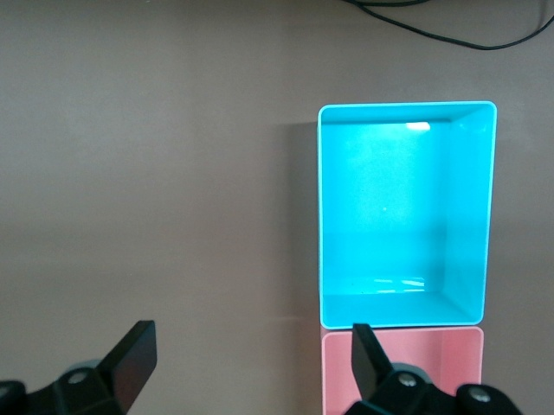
Can you estimate how wide the blue bin near (404, 185) actually is (metres)? No need to be exact.
Answer: 0.25 meters
